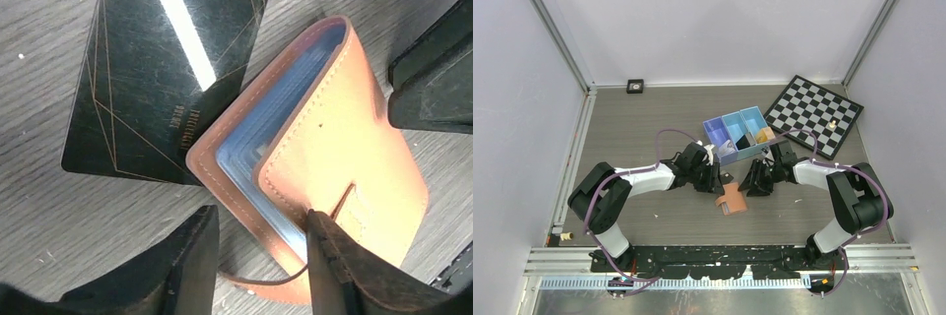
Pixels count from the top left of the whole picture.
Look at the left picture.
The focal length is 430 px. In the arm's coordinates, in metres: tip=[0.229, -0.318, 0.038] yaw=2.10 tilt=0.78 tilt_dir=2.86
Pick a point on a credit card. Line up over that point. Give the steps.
Credit card: pixel (164, 55)
Spot straight below the gripper: (253, 212)
Offset right in the image ≈ -0.021 m
Offset up in the image ≈ 0.054 m
Image right, in the arm's axes = (cos(yaw), sin(yaw)) = (cos(2.10), sin(2.10)) = (-0.505, 0.863)
Image up, in the arm's axes = (-sin(yaw), cos(yaw)) = (-0.863, -0.505)
Move = offset right × image right + offset up × image up = -0.021 × (-0.505, 0.863) + 0.054 × (-0.863, -0.505) = (-0.036, -0.045) m
Goal = tip + move = (0.229, -0.318) + (-0.036, -0.045) = (0.193, -0.363) m
Distance to move = √((-0.036)² + (-0.045)²) = 0.058 m
Lined up before the move (within 0.02 m)? 0.058 ≥ 0.02, so no
